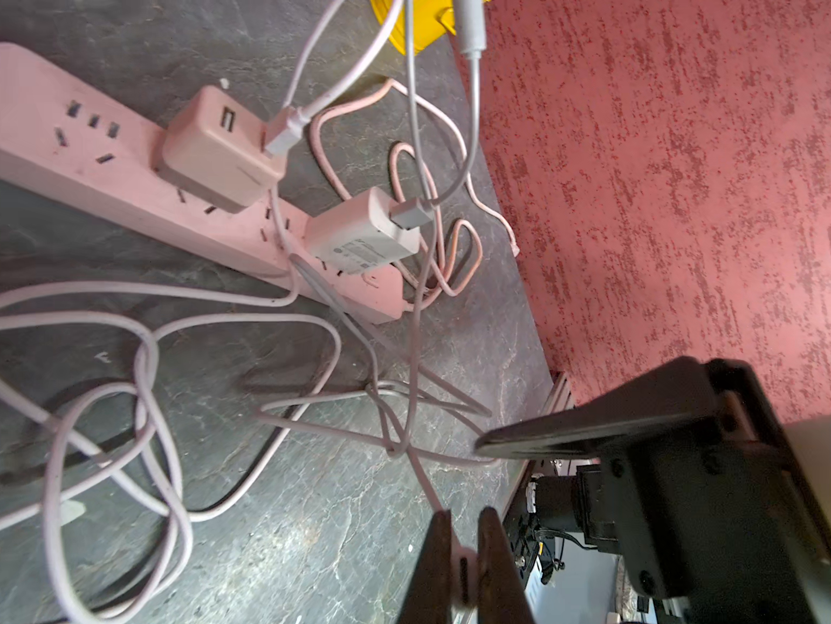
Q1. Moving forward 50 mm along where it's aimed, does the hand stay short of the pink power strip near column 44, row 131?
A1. Yes.

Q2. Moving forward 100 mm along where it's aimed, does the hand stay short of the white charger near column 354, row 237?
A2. Yes.

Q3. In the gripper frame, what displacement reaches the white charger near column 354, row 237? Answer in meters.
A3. Using the gripper's own axes, the move from the fingertips to the white charger near column 354, row 237 is 0.066 m left, 0.031 m up and 0.157 m forward.

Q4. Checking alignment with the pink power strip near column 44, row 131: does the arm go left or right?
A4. With the gripper as reference, the pink power strip near column 44, row 131 sits to the left.

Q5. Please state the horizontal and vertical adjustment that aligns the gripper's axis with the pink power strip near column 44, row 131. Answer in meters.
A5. The sideways and vertical offset from the gripper's axis to the pink power strip near column 44, row 131 is 0.165 m left and 0.086 m up.

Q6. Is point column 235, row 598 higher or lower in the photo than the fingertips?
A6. In the photo, point column 235, row 598 appears lower than the fingertips.

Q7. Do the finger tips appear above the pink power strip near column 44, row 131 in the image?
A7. No.

